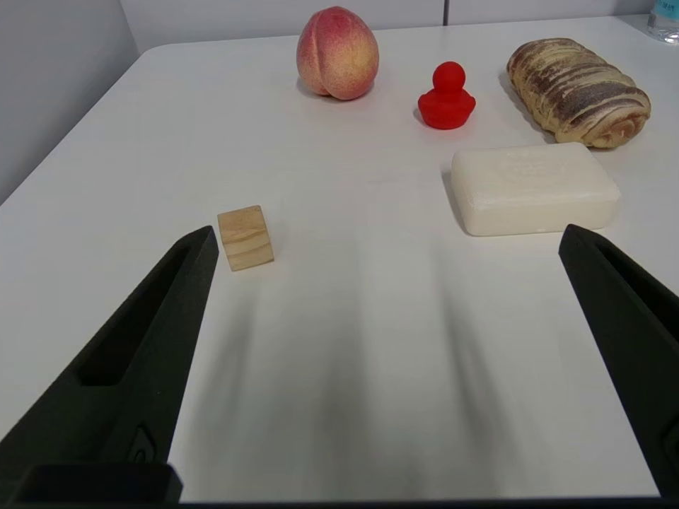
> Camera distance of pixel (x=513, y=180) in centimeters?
26.1
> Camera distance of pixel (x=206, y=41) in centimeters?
58.7
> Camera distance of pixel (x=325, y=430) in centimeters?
18.7
